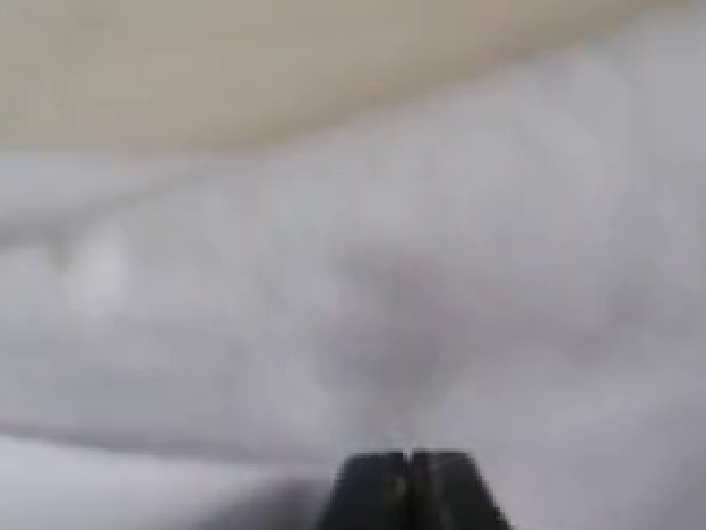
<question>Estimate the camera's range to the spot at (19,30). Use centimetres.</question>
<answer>14.0 centimetres</answer>
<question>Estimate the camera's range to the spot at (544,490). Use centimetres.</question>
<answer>13.6 centimetres</answer>
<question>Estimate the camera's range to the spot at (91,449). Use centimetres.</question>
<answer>13.3 centimetres</answer>
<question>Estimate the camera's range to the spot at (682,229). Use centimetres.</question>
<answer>13.6 centimetres</answer>
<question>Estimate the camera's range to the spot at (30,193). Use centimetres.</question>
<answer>13.8 centimetres</answer>
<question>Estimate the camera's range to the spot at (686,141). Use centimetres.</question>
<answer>13.7 centimetres</answer>
